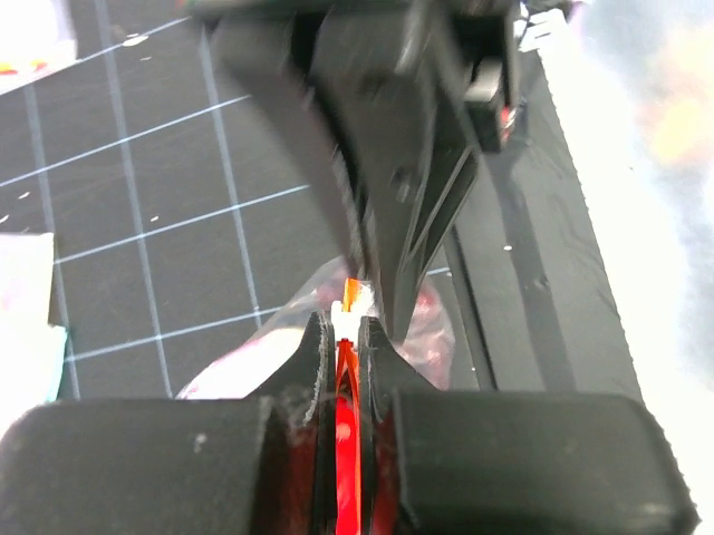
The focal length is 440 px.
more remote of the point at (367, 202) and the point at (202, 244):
the point at (202, 244)
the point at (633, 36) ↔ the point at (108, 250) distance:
0.518 m
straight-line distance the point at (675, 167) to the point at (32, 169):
0.622 m
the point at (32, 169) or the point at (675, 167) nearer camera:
the point at (675, 167)
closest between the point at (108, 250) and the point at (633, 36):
the point at (633, 36)
